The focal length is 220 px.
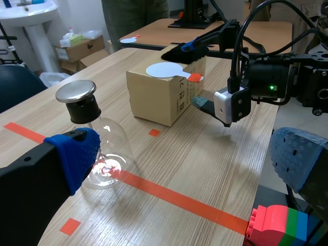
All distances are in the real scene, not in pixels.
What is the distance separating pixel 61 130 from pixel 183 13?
894mm

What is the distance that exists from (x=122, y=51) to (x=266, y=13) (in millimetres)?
733

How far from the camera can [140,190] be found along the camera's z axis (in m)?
0.33

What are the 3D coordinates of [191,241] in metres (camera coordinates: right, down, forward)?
(0.034, 0.146, 0.260)

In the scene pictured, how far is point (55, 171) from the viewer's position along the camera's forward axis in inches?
3.21

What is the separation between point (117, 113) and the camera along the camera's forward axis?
0.49 meters

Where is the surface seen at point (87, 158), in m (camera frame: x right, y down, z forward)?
(-0.035, 0.016, 0.099)

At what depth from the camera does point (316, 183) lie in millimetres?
80

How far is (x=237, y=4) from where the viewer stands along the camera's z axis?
88.44 inches

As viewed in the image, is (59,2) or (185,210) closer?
(185,210)

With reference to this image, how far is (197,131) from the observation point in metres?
0.43

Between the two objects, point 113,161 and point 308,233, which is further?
point 113,161

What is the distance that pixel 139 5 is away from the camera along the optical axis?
120.0cm

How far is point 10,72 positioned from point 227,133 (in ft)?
1.96

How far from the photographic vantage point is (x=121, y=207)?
305 millimetres

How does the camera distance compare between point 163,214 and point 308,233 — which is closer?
point 308,233

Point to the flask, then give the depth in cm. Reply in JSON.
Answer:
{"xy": [103, 157], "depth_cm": 31.1}

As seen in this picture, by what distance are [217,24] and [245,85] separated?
0.90 m
